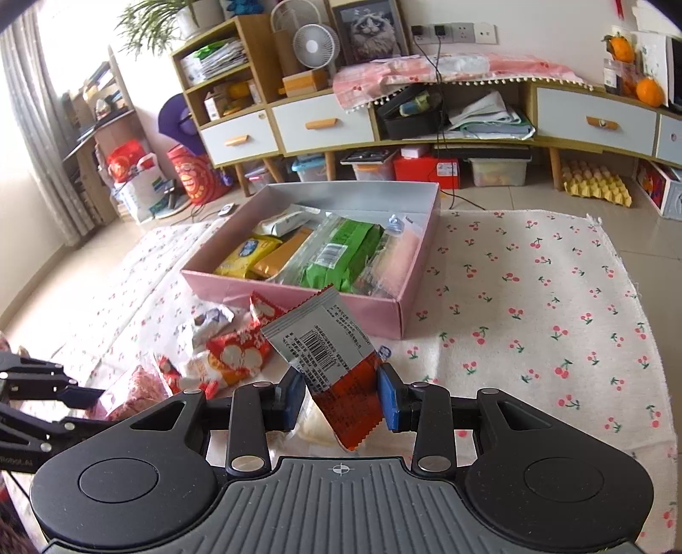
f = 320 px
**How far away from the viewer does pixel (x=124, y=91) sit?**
136.1 cm

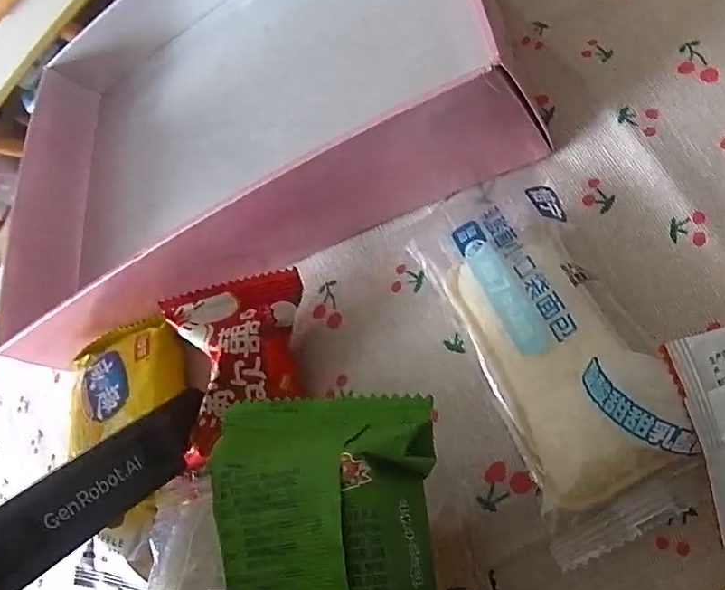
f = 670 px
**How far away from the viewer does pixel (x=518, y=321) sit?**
16.9 cm

